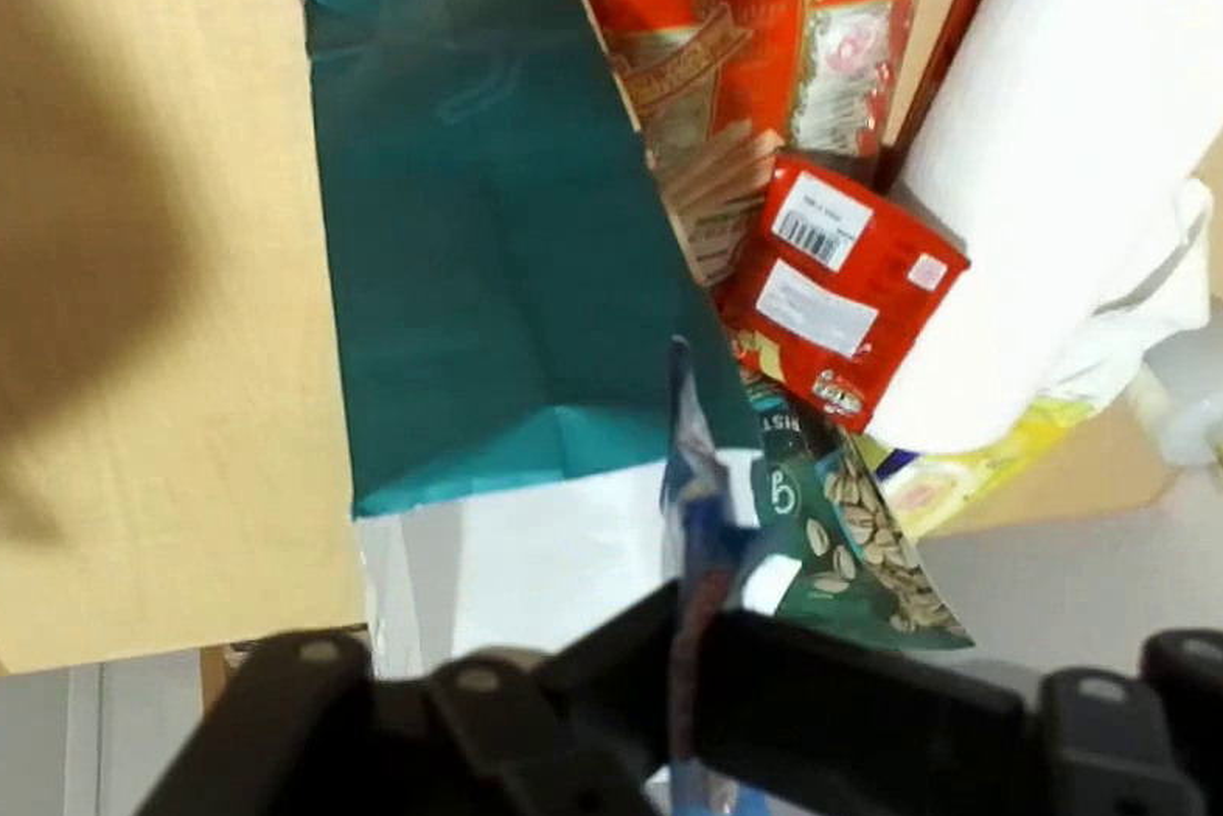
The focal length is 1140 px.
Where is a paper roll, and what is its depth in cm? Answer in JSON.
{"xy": [1118, 50], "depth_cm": 45.3}
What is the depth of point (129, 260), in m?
0.538
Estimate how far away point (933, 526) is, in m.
0.840
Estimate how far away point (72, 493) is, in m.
0.652
